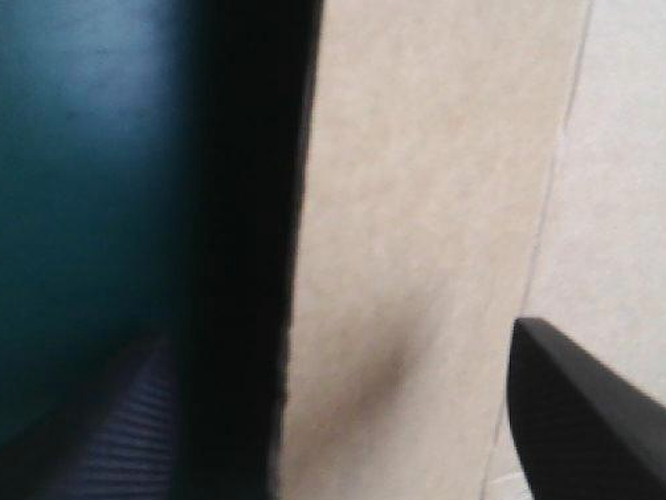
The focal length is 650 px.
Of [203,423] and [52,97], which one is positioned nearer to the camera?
[52,97]

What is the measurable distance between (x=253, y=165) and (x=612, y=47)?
102 millimetres

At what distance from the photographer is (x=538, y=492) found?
110mm

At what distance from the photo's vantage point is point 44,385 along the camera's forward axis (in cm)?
12.6

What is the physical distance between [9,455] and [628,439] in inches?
2.88

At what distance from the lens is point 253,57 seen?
122mm

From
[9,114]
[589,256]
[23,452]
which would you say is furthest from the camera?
[589,256]

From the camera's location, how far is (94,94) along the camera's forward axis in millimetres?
112

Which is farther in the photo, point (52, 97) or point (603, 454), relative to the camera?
point (52, 97)

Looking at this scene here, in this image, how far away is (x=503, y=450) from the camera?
0.660 ft

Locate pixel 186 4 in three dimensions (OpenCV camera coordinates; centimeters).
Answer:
(-2.6, -4.3, 11.3)

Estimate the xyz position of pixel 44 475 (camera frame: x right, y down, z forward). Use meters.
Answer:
(-0.032, 0.025, 0.076)

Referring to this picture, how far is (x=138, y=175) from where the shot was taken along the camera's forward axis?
0.121 meters

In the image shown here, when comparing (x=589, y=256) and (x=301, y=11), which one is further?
(x=589, y=256)

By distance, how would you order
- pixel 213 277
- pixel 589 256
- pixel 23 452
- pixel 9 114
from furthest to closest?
pixel 589 256 → pixel 213 277 → pixel 9 114 → pixel 23 452

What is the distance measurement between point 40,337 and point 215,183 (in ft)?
0.139

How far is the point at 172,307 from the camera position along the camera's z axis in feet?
0.438

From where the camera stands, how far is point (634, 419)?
84 mm

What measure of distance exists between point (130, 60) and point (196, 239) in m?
0.037

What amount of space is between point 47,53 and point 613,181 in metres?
0.149

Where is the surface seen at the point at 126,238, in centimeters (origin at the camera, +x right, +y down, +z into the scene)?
(-3.9, -0.2, 12.4)

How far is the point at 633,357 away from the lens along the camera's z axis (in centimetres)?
21.9

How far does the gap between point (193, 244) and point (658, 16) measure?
13.4 centimetres
